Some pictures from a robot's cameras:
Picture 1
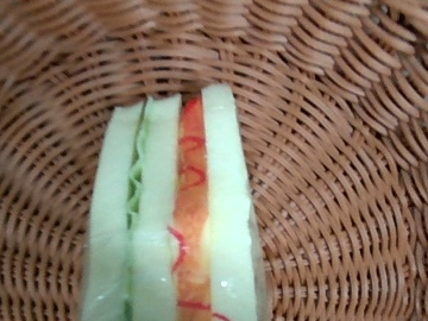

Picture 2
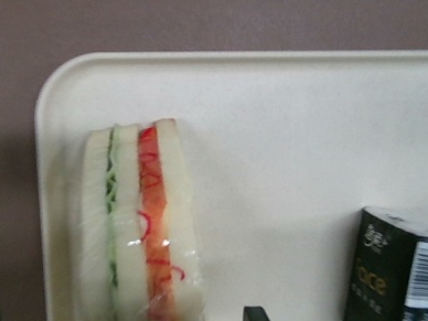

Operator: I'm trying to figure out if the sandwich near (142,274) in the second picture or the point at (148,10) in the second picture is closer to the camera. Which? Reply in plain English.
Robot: I'd say the sandwich near (142,274) in the second picture.
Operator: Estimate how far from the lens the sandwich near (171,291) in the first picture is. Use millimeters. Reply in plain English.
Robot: Its depth is about 125 mm.
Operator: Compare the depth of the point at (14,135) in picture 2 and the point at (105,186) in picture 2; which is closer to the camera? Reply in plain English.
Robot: Closer: the point at (105,186) in picture 2
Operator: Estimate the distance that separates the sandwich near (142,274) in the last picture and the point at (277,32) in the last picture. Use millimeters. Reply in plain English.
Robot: About 152 mm, straight-line.
